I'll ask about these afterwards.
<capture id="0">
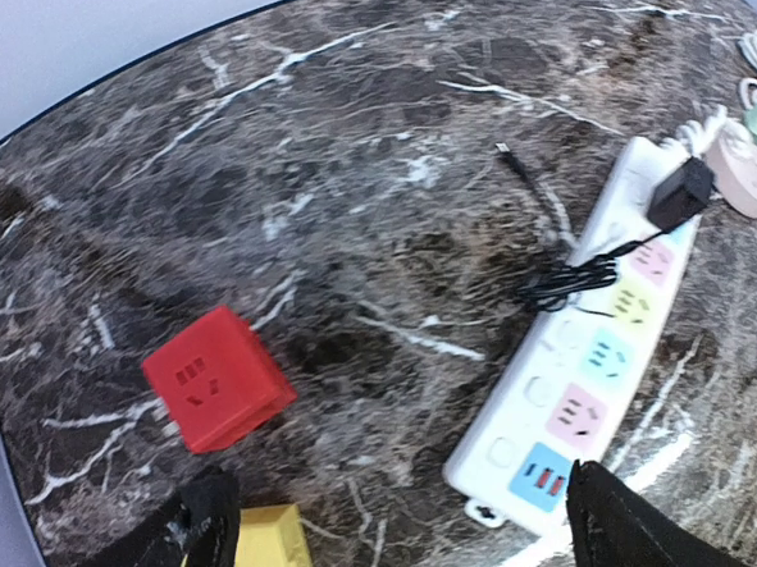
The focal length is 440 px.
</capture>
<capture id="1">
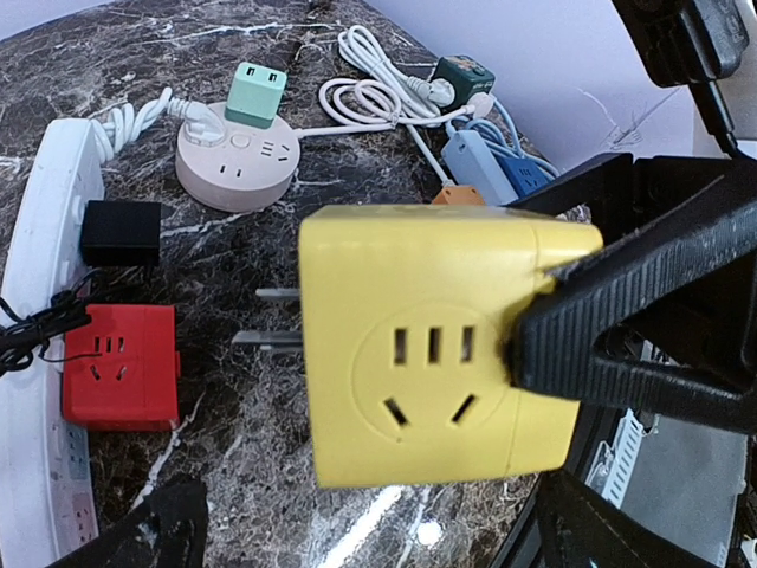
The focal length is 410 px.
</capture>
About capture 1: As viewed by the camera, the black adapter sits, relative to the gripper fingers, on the left.
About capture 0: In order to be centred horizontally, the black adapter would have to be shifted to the left.
